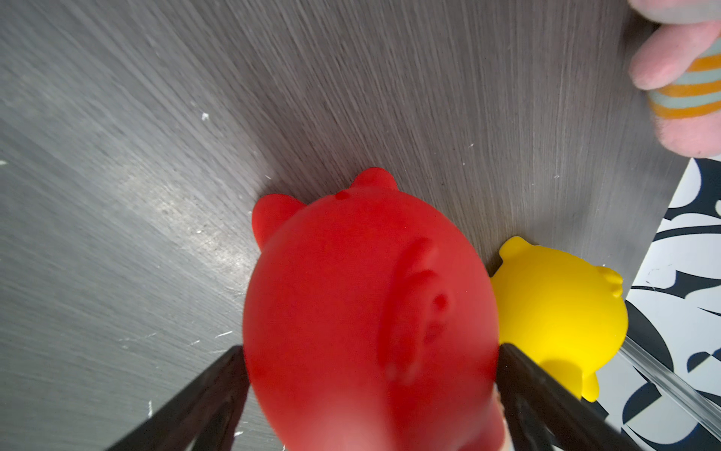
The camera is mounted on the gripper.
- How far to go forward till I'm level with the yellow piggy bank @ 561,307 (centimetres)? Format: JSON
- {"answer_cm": 8.1}
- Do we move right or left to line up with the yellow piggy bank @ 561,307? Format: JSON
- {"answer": "right"}
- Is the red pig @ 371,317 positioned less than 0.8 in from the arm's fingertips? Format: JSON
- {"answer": false}
